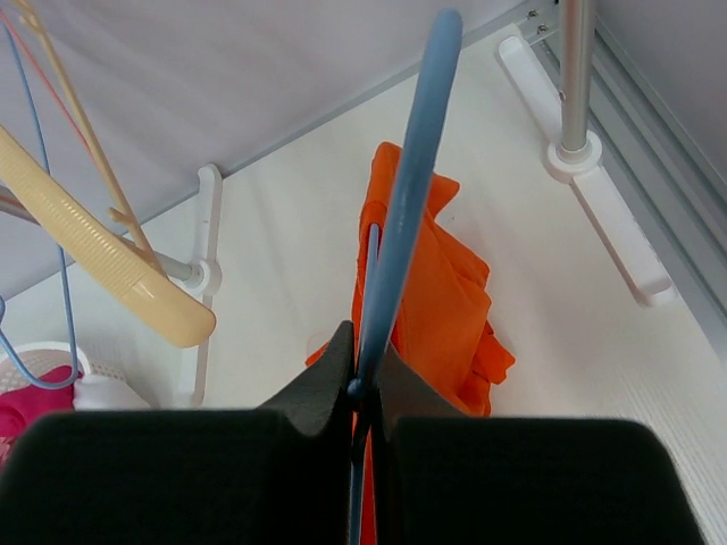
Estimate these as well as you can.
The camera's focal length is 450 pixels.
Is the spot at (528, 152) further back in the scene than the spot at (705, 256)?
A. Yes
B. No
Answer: A
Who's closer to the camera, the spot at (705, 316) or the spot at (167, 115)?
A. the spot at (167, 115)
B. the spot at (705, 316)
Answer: B
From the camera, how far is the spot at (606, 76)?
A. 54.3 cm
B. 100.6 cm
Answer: A
